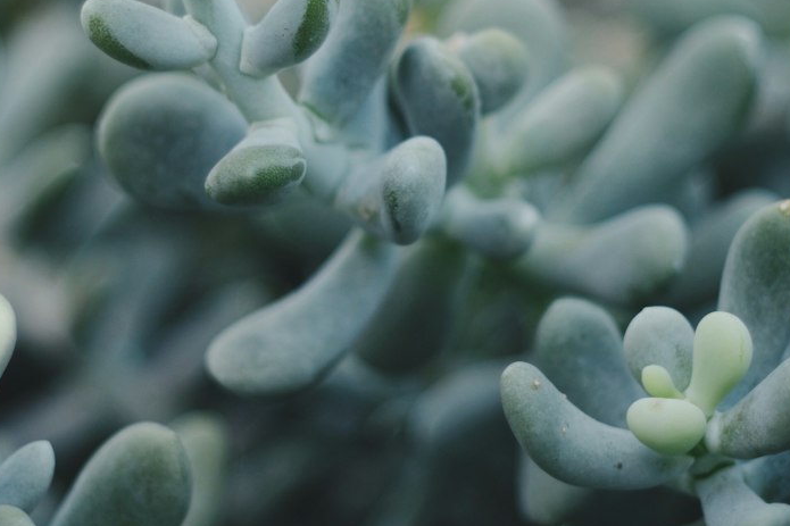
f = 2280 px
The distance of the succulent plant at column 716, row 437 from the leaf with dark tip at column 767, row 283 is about 19 mm.
